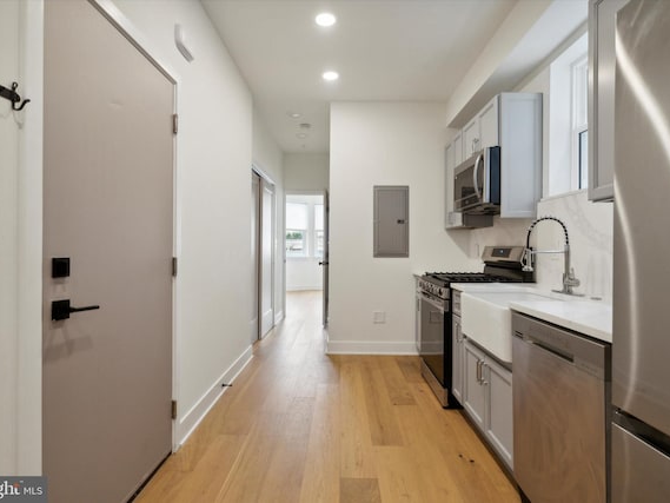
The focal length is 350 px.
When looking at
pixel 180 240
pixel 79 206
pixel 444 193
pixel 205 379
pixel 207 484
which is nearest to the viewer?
pixel 79 206

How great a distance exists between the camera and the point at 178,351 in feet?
6.68

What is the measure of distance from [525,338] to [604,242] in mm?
862

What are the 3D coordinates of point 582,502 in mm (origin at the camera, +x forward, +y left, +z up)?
(1109, -801, -812)

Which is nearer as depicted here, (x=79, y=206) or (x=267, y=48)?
(x=79, y=206)

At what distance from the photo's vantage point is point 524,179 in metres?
2.60

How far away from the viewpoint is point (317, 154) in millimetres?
5978

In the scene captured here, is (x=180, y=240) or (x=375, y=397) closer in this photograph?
(x=180, y=240)

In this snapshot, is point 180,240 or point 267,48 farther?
point 267,48

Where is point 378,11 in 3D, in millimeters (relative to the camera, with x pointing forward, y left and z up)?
(2426, -306, 1676)

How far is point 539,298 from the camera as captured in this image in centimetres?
202

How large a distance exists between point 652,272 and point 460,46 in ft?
8.79

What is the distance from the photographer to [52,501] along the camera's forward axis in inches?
46.0

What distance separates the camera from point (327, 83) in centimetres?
351

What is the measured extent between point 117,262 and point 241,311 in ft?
6.45

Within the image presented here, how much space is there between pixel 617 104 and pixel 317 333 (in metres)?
4.41

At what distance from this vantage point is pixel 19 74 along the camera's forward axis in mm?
1048

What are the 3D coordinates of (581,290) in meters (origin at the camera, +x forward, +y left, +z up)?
(2.02, -1.45, -0.23)

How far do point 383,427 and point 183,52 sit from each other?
104 inches

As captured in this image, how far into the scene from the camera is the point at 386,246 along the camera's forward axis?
3.94 m

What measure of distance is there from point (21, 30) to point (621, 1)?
2071mm

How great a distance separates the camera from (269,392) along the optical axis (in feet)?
9.28

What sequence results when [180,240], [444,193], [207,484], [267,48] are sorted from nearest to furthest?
[207,484]
[180,240]
[267,48]
[444,193]
